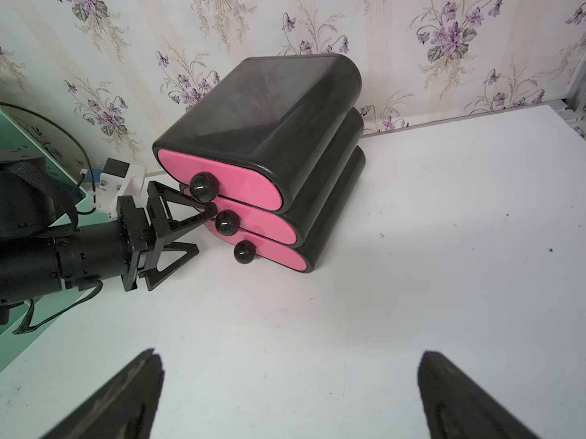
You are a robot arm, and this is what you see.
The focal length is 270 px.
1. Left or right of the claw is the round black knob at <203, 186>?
left
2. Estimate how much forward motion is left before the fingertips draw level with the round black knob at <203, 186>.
7.8 in
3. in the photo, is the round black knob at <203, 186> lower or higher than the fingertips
higher
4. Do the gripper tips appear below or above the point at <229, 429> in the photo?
above
